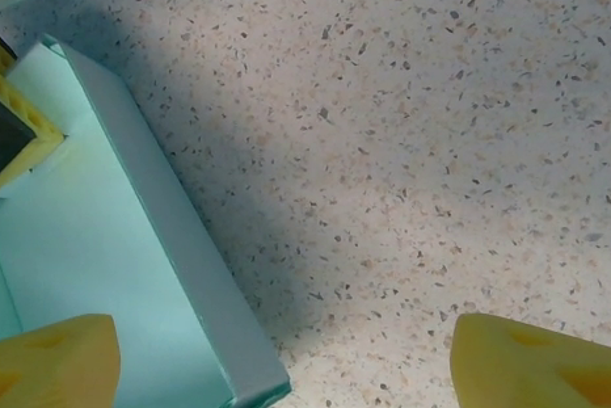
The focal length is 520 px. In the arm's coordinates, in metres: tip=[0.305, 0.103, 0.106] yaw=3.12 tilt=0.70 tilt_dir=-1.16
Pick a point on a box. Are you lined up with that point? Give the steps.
Box: pixel (97, 234)
Going straight down, the gripper lands at: (371, 286)
Gap right in the picture ~ -0.114 m
Gap up in the picture ~ 0.019 m
Picture right, in the arm's axes = (cos(yaw), sin(yaw)) = (cos(3.12), sin(3.12)) = (-1.000, 0.022)
Picture up, in the arm's axes = (-sin(yaw), cos(yaw)) = (-0.022, -1.000)
Move = gap right * picture right + gap up * picture up = -0.114 * (-1.000, 0.022) + 0.019 * (-0.022, -1.000) = (0.114, -0.022) m
Target = tip + move = (0.305, 0.103) + (0.114, -0.022) = (0.419, 0.081) m
Length of the move = sqrt(0.114**2 + (-0.022)**2) = 0.116 m
Lined up (within 0.02 m)? 0.116 >= 0.02, so no
